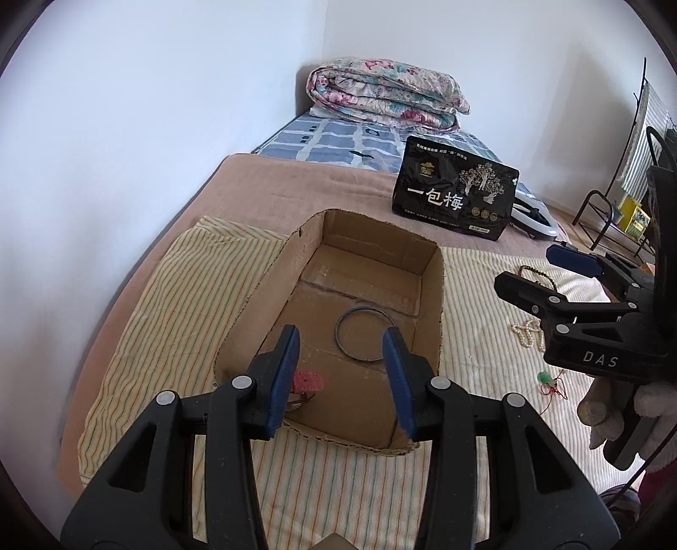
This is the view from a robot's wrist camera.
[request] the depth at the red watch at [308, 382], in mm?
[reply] The red watch at [308, 382] sits about 189 mm away.
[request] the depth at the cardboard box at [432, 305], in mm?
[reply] The cardboard box at [432, 305] sits about 277 mm away.
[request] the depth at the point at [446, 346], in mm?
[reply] The point at [446, 346] sits about 284 mm away.
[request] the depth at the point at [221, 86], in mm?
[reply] The point at [221, 86] sits about 423 mm away.
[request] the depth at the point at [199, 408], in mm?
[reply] The point at [199, 408] sits about 65 mm away.
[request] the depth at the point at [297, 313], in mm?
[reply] The point at [297, 313] sits about 291 mm away.
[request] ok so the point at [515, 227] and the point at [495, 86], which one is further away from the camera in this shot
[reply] I'd go with the point at [495, 86].
